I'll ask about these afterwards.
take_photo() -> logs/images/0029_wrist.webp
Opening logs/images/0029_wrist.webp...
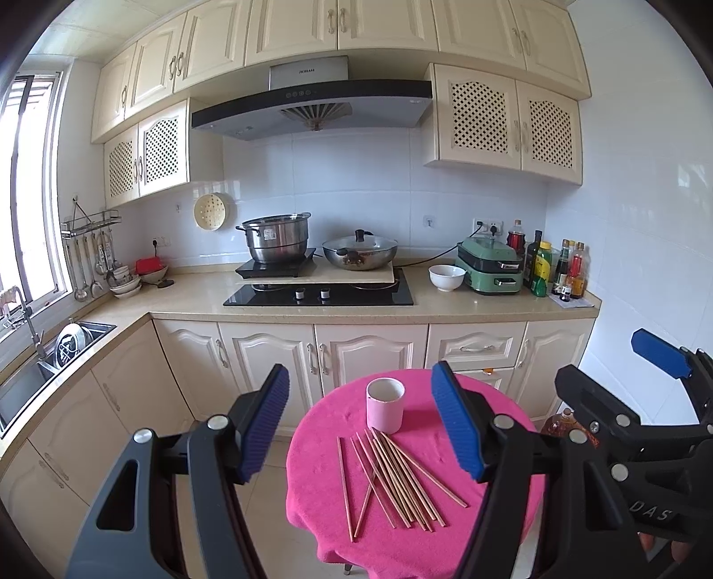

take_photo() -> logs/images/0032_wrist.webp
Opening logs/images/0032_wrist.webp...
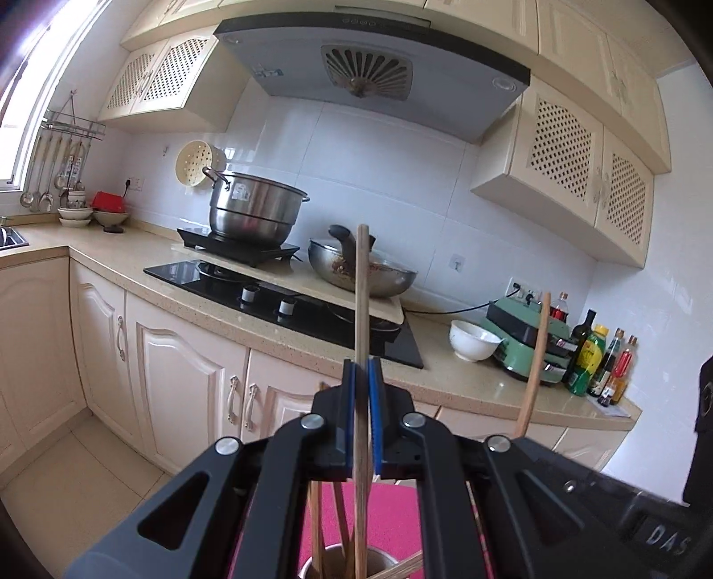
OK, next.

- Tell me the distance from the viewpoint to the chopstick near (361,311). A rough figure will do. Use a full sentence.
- Looking through the camera, the chopstick near (361,311) is about 142 mm away.
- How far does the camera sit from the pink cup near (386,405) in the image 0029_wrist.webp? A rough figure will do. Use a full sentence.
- The range from the camera to the pink cup near (386,405) in the image 0029_wrist.webp is 520 mm.
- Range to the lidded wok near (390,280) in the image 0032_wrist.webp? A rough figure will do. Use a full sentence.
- The distance between the lens and the lidded wok near (390,280) in the image 0032_wrist.webp is 678 mm.
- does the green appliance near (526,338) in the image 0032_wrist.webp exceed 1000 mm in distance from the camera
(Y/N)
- N.
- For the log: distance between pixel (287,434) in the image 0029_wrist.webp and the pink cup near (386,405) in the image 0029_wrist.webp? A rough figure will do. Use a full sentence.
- The distance separating pixel (287,434) in the image 0029_wrist.webp and the pink cup near (386,405) in the image 0029_wrist.webp is roughly 969 mm.
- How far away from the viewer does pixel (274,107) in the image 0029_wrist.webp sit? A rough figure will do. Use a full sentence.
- The range from the camera to pixel (274,107) in the image 0029_wrist.webp is 743 mm.
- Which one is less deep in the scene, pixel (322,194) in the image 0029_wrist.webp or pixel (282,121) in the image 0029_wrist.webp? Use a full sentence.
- For pixel (322,194) in the image 0029_wrist.webp versus pixel (282,121) in the image 0029_wrist.webp, closer to the camera is pixel (282,121) in the image 0029_wrist.webp.
